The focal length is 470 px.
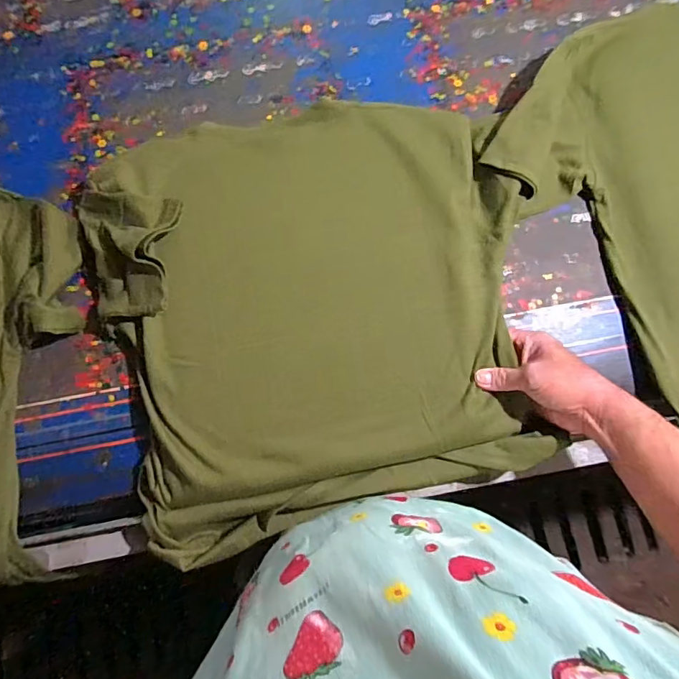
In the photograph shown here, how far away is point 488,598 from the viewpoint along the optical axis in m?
0.30

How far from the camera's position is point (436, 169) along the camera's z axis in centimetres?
55.8

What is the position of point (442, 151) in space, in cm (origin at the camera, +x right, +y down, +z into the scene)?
(12.4, -22.8, 56.1)

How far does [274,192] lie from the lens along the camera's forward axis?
57.5 cm

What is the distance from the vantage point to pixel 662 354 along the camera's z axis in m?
0.54

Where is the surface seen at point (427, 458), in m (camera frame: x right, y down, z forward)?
(0.093, 0.126, 0.509)

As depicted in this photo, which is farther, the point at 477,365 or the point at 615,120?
the point at 615,120

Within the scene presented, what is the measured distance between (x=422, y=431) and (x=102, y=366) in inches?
14.98

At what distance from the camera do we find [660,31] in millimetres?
651

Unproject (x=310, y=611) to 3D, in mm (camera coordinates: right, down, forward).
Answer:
(-23, 204, 361)

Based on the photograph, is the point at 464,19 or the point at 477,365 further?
the point at 464,19

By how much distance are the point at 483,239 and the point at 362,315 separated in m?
0.17

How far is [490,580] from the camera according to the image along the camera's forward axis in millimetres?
321

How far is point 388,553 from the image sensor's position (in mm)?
376

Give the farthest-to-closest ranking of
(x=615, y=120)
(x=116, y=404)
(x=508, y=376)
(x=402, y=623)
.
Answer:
(x=615, y=120) → (x=116, y=404) → (x=508, y=376) → (x=402, y=623)

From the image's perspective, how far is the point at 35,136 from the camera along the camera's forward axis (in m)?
0.61

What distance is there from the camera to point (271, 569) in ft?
1.43

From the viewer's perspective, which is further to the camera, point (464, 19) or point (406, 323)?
point (464, 19)

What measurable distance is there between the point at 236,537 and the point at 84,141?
539 mm

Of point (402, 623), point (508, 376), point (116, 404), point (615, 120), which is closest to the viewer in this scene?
point (402, 623)

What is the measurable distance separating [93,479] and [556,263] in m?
0.61

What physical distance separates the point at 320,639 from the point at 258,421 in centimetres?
23.8

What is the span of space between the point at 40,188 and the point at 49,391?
0.27 metres
